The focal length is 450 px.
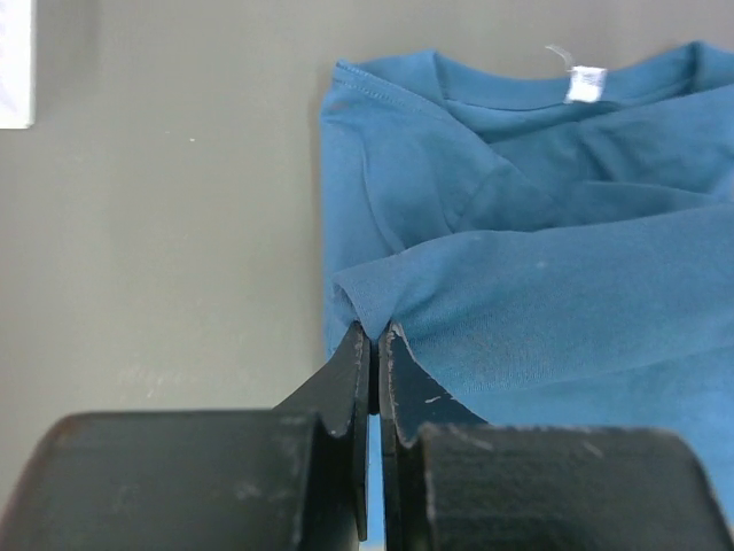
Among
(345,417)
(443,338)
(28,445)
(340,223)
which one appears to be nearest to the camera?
(345,417)

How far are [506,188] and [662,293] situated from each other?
0.319 feet

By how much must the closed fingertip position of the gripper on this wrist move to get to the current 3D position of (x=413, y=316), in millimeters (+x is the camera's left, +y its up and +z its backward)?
(-13, 6, -3)

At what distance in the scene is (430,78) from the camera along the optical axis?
23.7 centimetres

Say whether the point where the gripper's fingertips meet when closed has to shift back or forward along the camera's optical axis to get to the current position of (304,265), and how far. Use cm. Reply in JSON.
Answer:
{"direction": "forward", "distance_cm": 10.3}

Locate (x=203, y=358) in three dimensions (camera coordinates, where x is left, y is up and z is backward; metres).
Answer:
(0.095, -0.046, -0.251)

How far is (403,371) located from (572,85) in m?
0.213

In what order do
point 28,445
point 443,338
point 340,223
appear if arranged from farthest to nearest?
point 28,445, point 340,223, point 443,338

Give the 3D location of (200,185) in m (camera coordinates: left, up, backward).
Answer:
(0.098, 0.051, -0.252)

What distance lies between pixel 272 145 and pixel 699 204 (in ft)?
0.740

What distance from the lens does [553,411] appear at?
209mm

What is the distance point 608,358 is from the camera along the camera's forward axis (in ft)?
0.540

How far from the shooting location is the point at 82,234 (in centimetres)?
25.1

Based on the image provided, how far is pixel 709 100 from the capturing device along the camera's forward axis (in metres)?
0.230

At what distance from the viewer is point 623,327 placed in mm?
165

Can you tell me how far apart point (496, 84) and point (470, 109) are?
2.6 cm

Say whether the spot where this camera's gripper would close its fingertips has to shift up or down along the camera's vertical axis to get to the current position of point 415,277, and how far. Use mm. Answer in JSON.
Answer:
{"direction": "up", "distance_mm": 19}

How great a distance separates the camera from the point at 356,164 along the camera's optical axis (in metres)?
0.226

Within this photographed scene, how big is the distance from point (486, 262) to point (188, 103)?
194 mm

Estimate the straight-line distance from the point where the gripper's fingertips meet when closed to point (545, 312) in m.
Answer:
0.064

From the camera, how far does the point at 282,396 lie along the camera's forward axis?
0.825 ft

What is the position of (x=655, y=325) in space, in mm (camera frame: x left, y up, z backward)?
(-106, -18, -167)

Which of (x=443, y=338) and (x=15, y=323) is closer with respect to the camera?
(x=443, y=338)

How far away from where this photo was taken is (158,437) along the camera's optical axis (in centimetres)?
3.3

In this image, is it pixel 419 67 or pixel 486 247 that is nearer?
pixel 486 247

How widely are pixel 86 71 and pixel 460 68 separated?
212 mm
